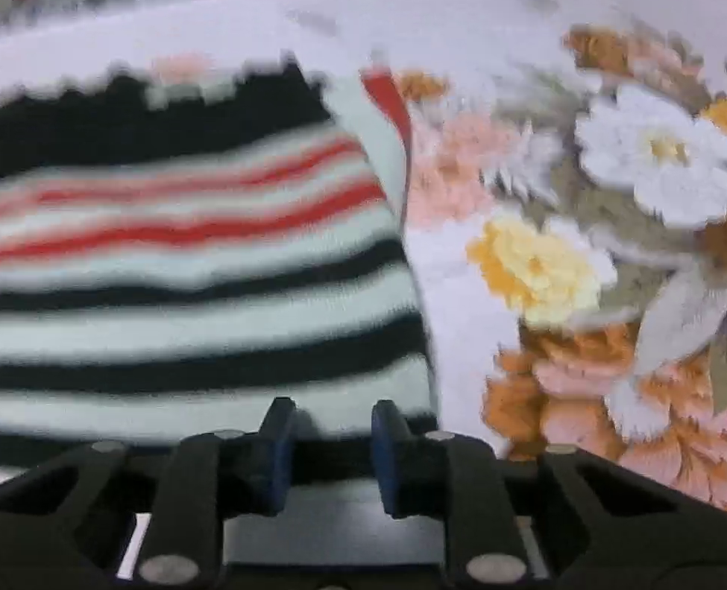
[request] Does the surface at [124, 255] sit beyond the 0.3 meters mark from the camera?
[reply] no
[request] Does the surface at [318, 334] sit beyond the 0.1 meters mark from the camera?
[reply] yes
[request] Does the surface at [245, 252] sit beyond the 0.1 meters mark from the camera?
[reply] yes
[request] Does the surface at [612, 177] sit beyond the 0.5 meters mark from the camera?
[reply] no
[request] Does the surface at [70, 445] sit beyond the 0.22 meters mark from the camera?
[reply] no
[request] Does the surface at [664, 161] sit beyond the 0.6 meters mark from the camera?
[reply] no
